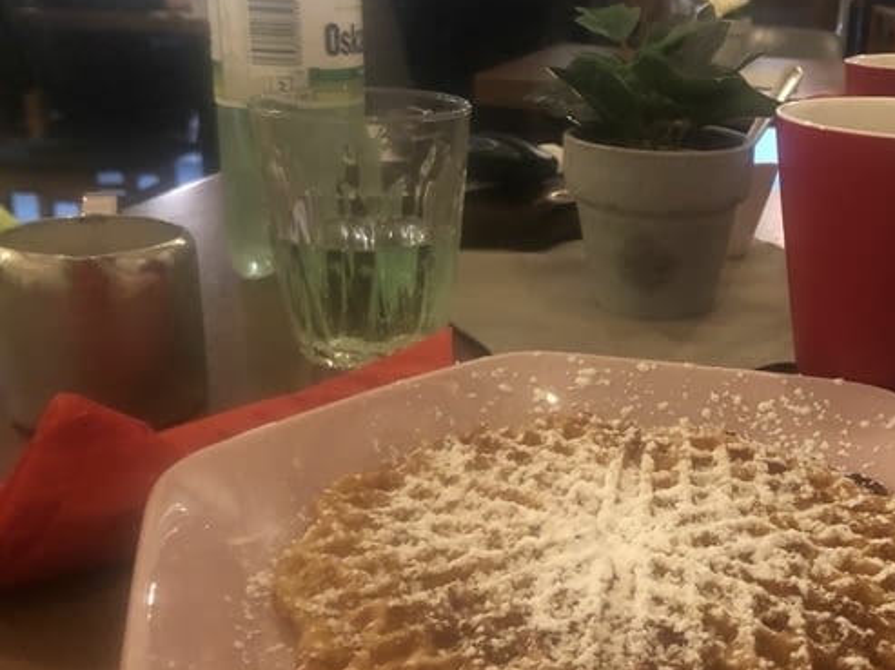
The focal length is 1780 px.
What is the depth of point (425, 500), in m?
0.542
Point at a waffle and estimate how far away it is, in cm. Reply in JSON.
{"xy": [629, 612], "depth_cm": 49.3}
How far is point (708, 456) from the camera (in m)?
0.570
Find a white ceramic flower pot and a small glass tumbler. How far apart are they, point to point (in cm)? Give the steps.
White ceramic flower pot: at (656, 222), depth: about 69.2 cm
Small glass tumbler: at (363, 216), depth: about 67.2 cm
Difference in the image plane: about 11.0 cm
Depth difference = 69.2 - 67.2 = 2.0 cm
Straight-line distance = sqrt(difference in the image plane^2 + depth difference^2) = sqrt(11.0^2 + 2.0^2) = 11.2 cm
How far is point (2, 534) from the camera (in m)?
0.502
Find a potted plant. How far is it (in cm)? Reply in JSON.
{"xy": [656, 155], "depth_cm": 67.2}
